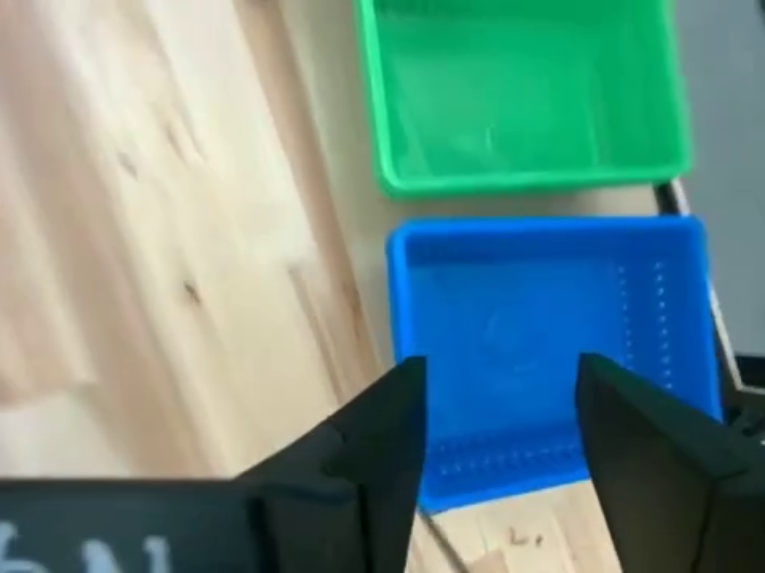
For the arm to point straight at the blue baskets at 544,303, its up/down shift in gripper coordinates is 5.6 cm down.
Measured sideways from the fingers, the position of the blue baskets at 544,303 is 4.3 cm right.
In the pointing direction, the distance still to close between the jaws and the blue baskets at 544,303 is 18.0 cm.
